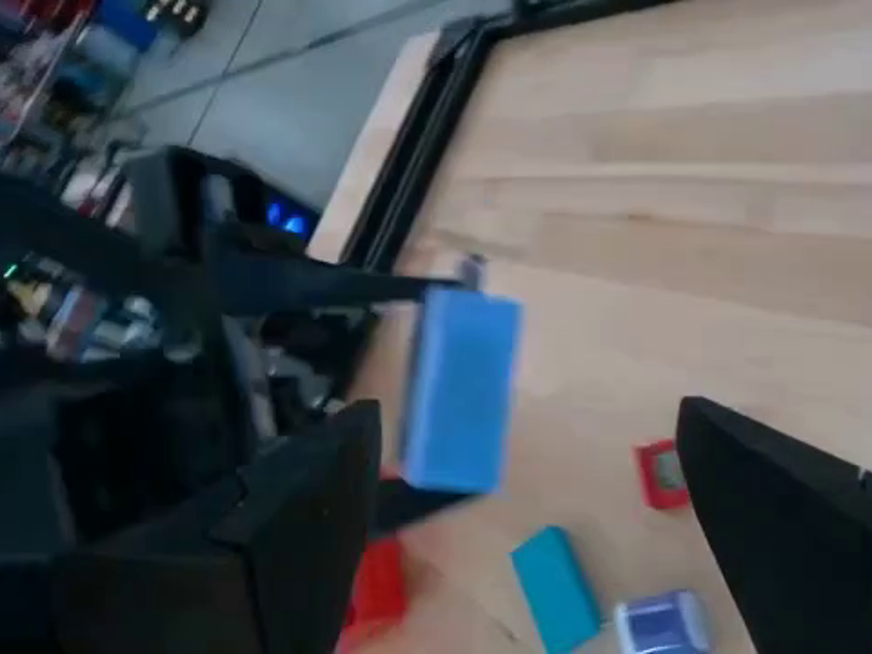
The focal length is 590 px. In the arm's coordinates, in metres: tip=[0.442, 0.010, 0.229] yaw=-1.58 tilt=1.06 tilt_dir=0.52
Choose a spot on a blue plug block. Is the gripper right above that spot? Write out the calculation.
Blue plug block: pixel (562, 602)
Spot straight below the gripper: (862, 556)
Offset right in the picture: about -0.154 m
Offset up in the picture: about -0.013 m
Picture right, in the arm's axes = (cos(yaw), sin(yaw)) = (cos(-1.58), sin(-1.58)) = (-0.009, -1.000)
Picture up, in the arm's axes = (-sin(yaw), cos(yaw)) = (1.000, -0.009)
Move = offset right * picture right + offset up * picture up = -0.154 * (-0.009, -1.000) + (-0.013) * (1.000, -0.009) = (-0.012, 0.154) m
Goal = tip + move = (0.442, 0.010) + (-0.012, 0.154) = (0.430, 0.164) m
Length of the move = sqrt((-0.012)^2 + 0.154^2) = 0.154 m
Lined up (within 0.02 m)? 0.154 >= 0.02, so no
